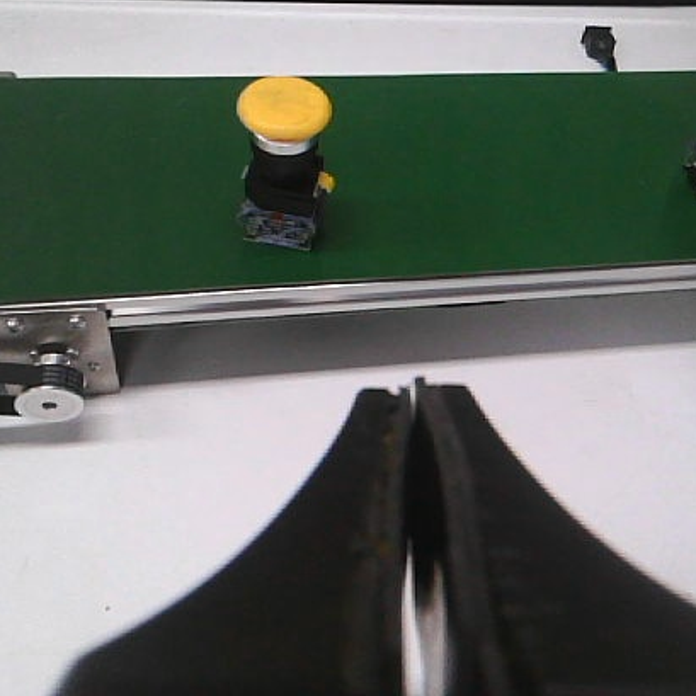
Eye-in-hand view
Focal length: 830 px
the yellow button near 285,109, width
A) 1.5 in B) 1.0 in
A
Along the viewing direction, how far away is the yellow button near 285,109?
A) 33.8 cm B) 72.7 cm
A
